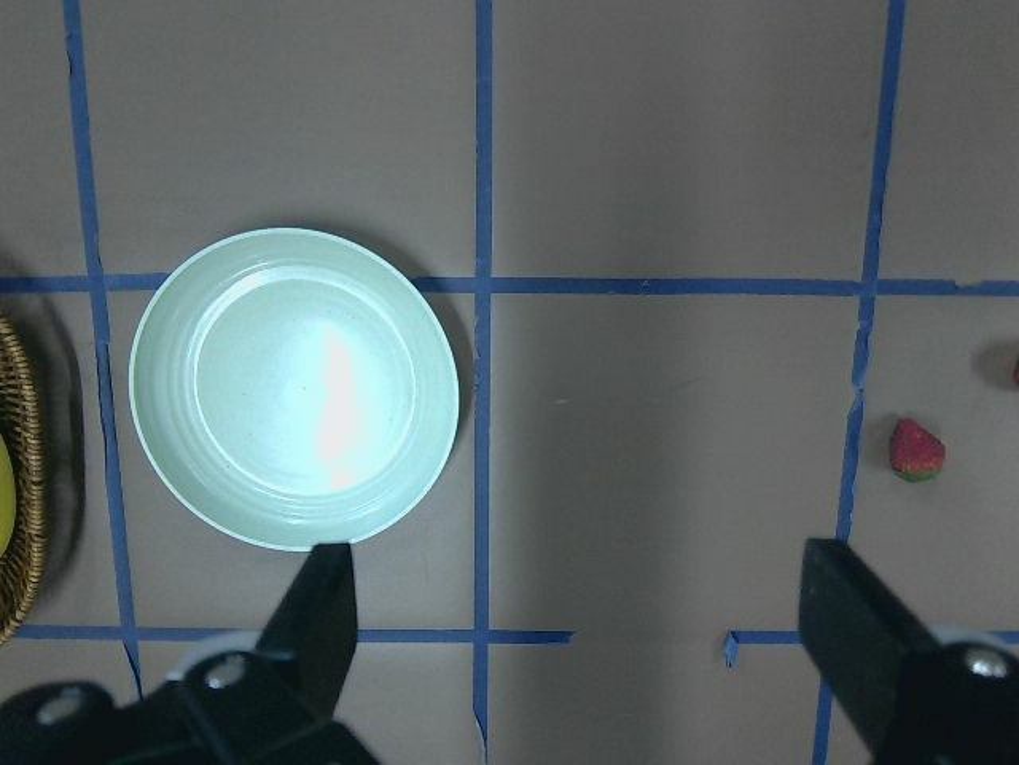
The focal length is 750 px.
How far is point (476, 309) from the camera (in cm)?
46.0
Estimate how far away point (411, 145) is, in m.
0.442
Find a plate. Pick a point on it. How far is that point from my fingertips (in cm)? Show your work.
Where the fingertips would meet: pixel (575, 560), depth ≈ 15.9 cm
Plate: pixel (295, 388), depth ≈ 46.5 cm
Ahead = object depth − fingertip depth = 46.5 − 15.9 = 30.6 cm
Right of the fingertips ≈ -15.3 cm
Down from the fingertips ≈ -3.4 cm
Straight-line distance = √(ahead² + right² + down²) = √(30.6² + (-15.3)² + (-3.4)²) = 34.4 cm
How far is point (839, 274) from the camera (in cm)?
45.7
